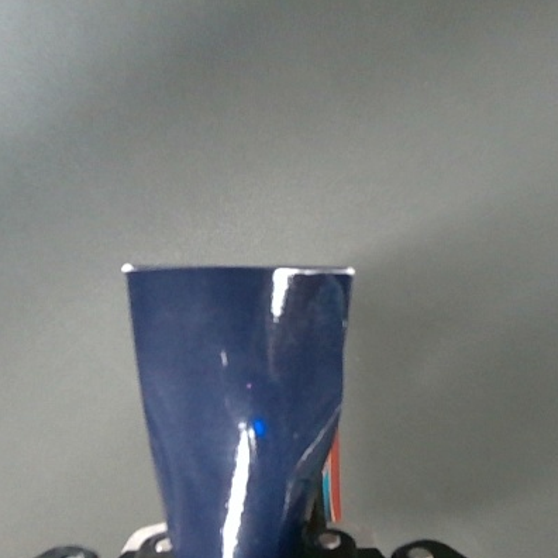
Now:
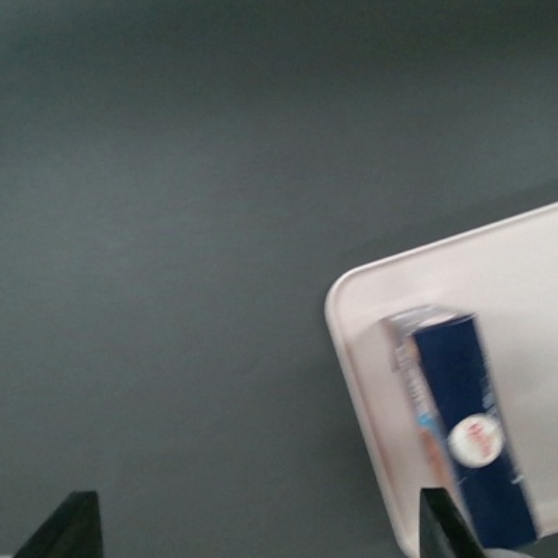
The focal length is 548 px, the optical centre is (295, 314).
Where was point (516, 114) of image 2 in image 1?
out of view
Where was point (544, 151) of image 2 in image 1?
out of view
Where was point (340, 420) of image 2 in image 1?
out of view
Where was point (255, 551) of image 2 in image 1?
out of view
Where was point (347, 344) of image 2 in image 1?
out of view
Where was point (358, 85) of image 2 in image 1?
out of view
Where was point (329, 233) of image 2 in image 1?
out of view
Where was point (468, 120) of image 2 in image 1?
out of view
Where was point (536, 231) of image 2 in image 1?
out of view
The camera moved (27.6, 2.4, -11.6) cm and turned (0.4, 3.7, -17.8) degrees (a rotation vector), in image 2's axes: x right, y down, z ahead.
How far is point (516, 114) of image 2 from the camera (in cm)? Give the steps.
Same point in image 1: out of view, so can't triangulate
Depth ≈ 44.9 cm
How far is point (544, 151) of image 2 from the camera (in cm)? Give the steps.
Same point in image 1: out of view, so can't triangulate
Depth ≈ 44.9 cm
